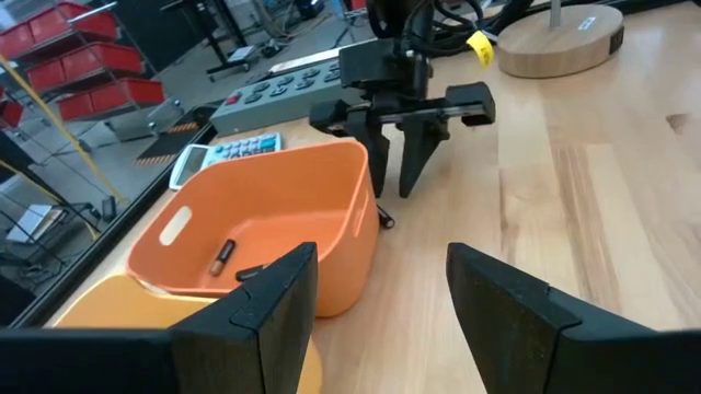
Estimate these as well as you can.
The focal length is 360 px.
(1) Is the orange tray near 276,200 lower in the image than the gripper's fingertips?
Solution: no
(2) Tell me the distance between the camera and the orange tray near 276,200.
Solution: around 40.2cm
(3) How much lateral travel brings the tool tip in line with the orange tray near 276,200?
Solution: left by 9.8cm
